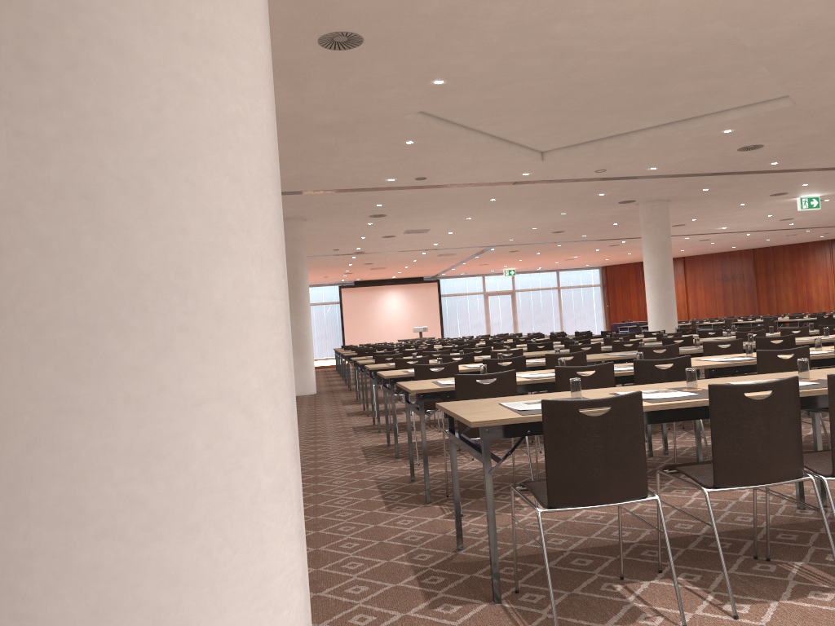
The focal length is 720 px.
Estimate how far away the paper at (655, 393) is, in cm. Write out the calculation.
Edges: (614, 394), (697, 394)
Actual size ≈ 43.5 cm
Apparent size = 697 - 614 = 83 px
Depth = focal length · actual size / apparent size = 720 · 43.5 / 83 = 377.3 cm
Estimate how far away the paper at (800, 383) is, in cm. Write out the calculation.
Edges: (730, 382), (817, 384)
Actual size ≈ 46.9 cm
Apparent size = √((817 - 730)² + (384 - 382)²) = 87 px
Depth = focal length · actual size / apparent size = 720 · 46.9 / 87 = 388.1 cm
